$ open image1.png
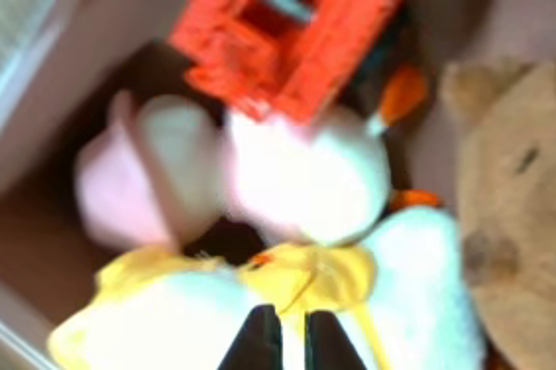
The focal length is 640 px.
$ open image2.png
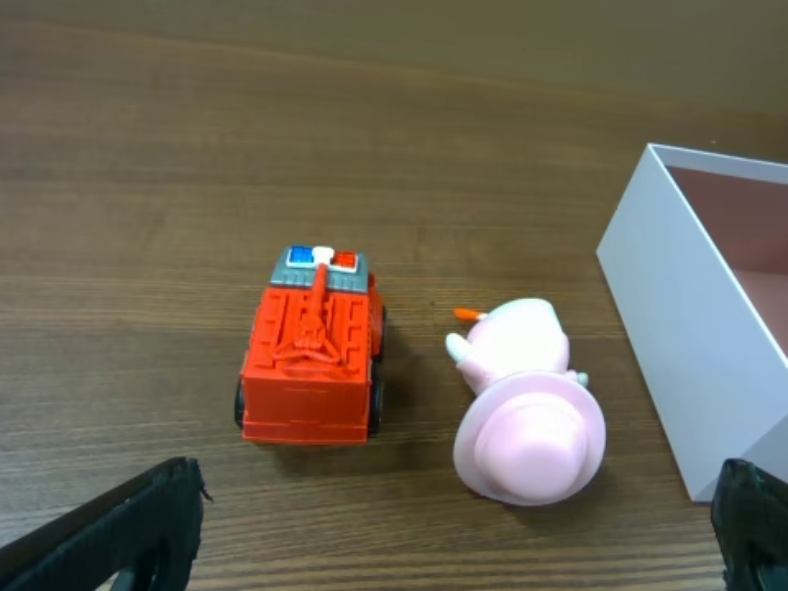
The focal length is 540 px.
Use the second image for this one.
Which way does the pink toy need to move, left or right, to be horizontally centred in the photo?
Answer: left
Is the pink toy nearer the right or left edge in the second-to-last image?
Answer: left
